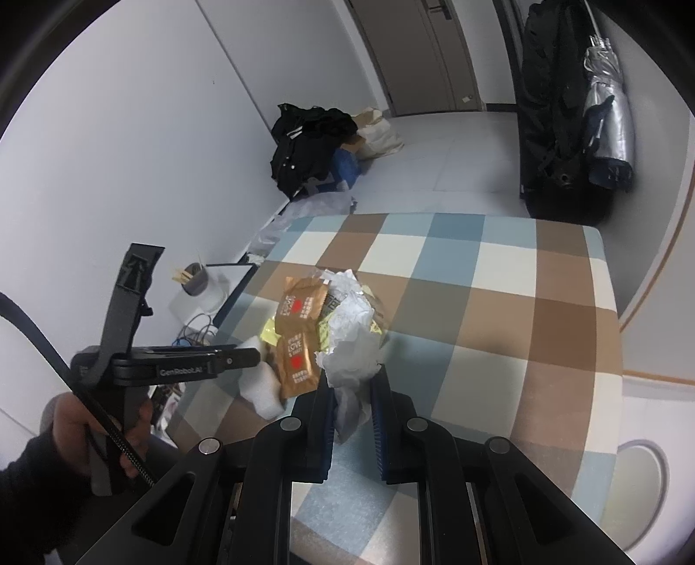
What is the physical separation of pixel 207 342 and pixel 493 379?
0.829m

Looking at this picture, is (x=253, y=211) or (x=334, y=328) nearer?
(x=334, y=328)

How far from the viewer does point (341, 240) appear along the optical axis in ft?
1.134

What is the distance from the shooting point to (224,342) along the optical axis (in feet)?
0.992

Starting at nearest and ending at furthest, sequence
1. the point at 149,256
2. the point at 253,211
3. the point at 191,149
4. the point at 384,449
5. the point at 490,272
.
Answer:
the point at 384,449 → the point at 149,256 → the point at 490,272 → the point at 191,149 → the point at 253,211

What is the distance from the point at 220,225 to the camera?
1047 millimetres

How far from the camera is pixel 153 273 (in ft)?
2.706

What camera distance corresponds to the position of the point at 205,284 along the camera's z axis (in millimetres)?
819

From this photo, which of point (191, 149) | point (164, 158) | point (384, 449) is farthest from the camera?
point (191, 149)

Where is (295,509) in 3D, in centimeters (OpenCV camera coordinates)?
(-4.3, 17.7, 15.3)

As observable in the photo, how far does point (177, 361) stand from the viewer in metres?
0.148

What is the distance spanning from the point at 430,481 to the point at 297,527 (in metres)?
0.181

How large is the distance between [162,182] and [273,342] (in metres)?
0.941

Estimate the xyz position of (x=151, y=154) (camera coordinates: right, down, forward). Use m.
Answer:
(-0.735, -0.494, 0.725)

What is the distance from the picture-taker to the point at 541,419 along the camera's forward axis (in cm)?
13.3

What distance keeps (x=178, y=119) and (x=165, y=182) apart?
27.6cm

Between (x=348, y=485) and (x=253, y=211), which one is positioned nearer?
(x=348, y=485)

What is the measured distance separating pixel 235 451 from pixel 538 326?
221mm

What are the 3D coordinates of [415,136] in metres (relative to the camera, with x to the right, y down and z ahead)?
(0.458, -1.013, 1.612)

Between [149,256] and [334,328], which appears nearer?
[334,328]

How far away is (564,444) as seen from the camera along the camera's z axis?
0.366 feet

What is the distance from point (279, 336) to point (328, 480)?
0.145 metres

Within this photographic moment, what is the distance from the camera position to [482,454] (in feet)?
0.186
